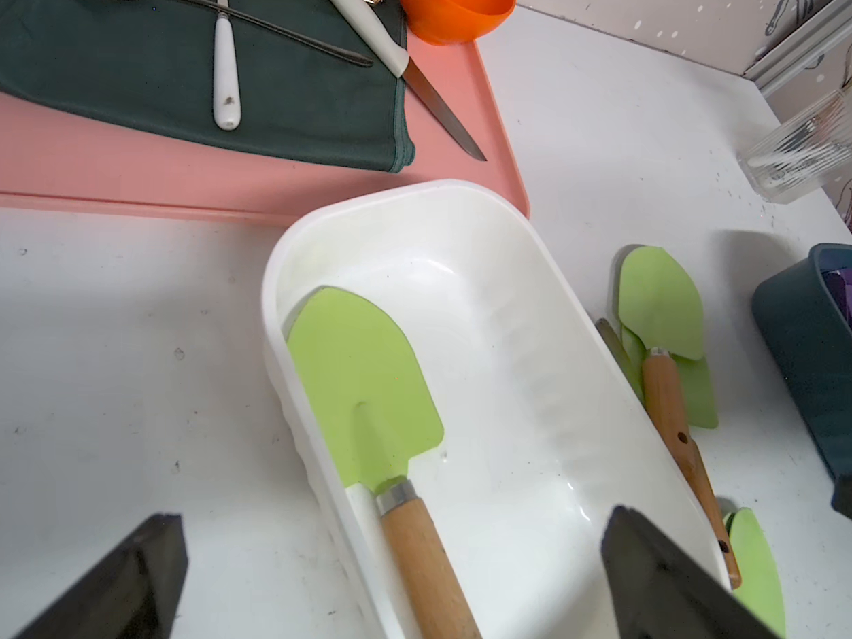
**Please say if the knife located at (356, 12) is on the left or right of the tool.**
left

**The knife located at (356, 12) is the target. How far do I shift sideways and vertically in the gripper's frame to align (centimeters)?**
3.0 centimeters to the left, then 9.5 centimeters up

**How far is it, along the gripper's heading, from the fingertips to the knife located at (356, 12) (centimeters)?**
34.3 centimeters

